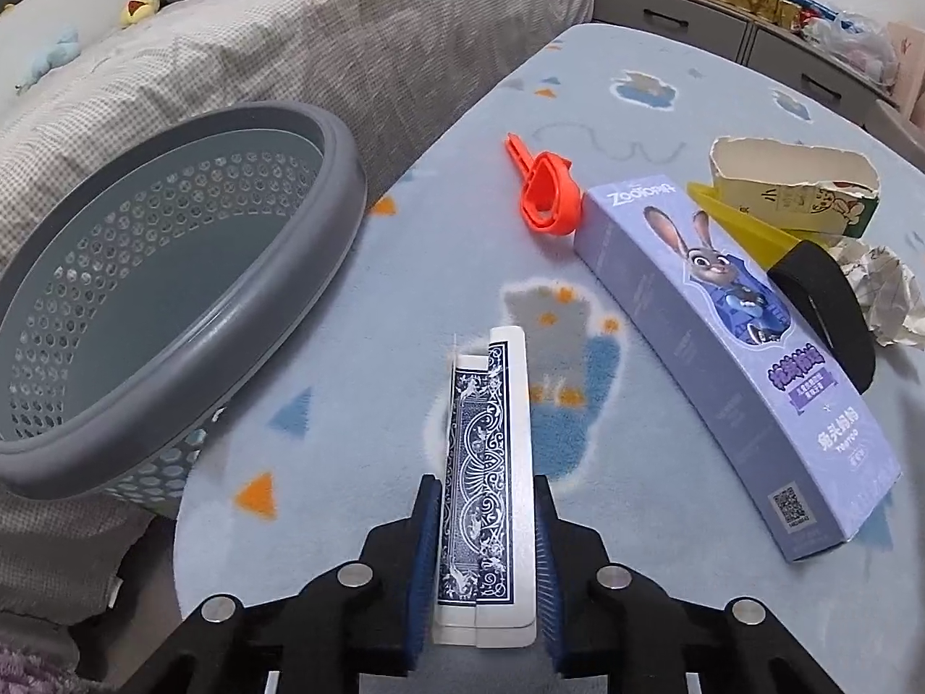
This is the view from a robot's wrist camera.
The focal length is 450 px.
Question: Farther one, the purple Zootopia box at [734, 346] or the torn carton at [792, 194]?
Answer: The torn carton

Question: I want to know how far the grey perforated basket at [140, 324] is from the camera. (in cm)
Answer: 28.4 centimetres

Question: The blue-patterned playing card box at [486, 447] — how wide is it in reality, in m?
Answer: 0.025 metres

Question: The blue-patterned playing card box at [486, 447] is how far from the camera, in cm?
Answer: 12.6 centimetres

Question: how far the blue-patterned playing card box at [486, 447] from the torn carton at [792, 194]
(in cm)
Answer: 17.0 centimetres

